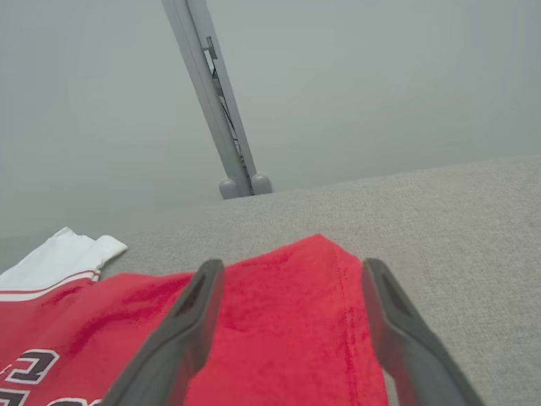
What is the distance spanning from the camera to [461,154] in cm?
64.5

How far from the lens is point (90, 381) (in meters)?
0.214

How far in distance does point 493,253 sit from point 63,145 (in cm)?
78.6

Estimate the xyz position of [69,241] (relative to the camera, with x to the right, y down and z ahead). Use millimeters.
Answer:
(-233, 45, 408)

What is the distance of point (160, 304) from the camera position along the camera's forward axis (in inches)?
10.20

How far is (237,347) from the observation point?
0.208 meters

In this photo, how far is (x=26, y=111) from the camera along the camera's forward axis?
0.708m

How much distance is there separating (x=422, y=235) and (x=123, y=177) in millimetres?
668

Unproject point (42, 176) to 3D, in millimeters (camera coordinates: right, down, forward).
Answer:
(-504, -57, 788)

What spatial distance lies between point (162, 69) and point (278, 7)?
22.7 cm

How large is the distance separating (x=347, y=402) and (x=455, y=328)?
83 mm

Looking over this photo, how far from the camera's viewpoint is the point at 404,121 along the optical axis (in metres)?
0.631

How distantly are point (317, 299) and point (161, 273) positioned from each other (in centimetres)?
15.1

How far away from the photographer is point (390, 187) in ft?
1.181

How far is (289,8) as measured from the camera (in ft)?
1.853

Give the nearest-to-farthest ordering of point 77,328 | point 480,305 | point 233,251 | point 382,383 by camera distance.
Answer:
1. point 382,383
2. point 480,305
3. point 77,328
4. point 233,251

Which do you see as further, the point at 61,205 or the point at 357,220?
the point at 61,205

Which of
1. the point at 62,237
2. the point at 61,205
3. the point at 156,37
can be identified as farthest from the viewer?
the point at 61,205

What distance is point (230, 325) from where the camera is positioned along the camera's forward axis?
224mm

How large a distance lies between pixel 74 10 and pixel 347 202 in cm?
57.0

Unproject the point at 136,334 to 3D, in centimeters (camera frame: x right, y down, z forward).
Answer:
(-9.4, 9.2, 23.7)

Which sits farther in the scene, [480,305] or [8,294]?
[8,294]

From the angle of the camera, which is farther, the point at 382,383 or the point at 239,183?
the point at 239,183
